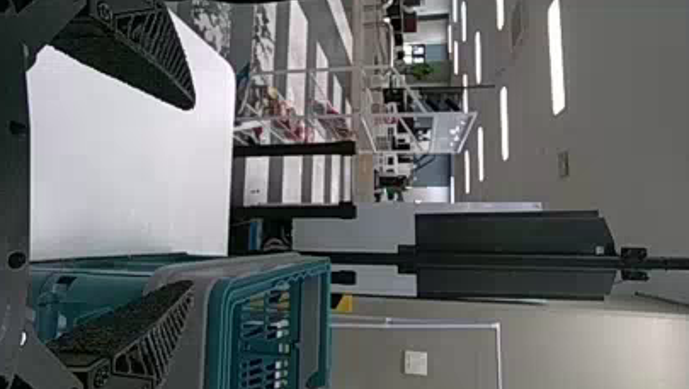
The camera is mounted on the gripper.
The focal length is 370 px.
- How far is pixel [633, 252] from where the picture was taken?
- Roughly 4.1ft.
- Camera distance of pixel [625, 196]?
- Roughly 9.1ft.
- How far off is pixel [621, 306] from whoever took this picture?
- Roughly 6.6ft.
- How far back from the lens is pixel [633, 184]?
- Roughly 8.9ft.
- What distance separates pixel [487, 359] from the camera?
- Roughly 6.6ft.
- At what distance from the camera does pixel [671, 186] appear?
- Roughly 7.8ft.
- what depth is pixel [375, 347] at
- Roughly 7.0ft.
